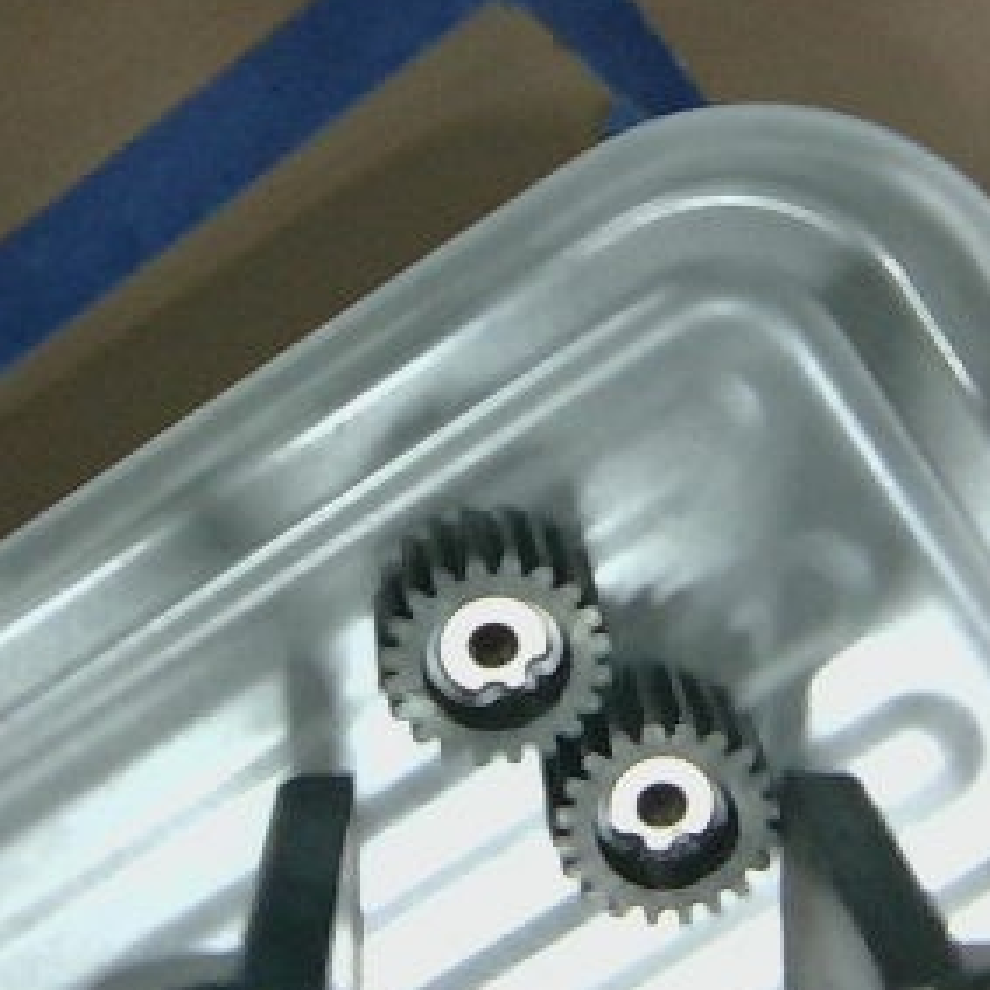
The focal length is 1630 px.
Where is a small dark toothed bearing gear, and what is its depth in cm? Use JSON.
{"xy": [491, 620], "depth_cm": 14.6}
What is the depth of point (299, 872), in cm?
13.8
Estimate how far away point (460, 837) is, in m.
0.161
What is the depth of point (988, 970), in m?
0.119
